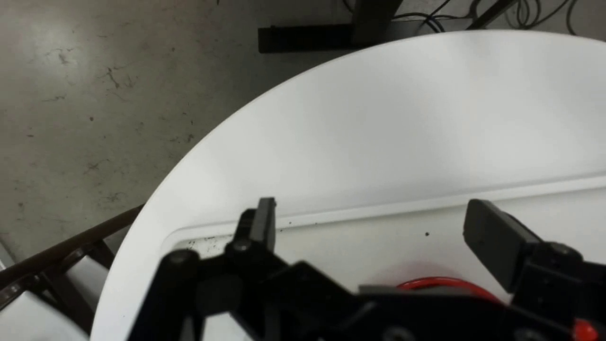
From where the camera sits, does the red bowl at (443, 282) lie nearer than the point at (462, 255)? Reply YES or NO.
YES

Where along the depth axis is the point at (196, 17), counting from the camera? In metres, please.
1.125 metres

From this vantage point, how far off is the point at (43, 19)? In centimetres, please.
117.6 centimetres

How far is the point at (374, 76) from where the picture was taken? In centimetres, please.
36.6 centimetres

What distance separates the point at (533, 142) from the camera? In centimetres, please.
36.0 centimetres

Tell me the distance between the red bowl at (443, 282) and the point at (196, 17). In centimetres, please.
110.7 centimetres

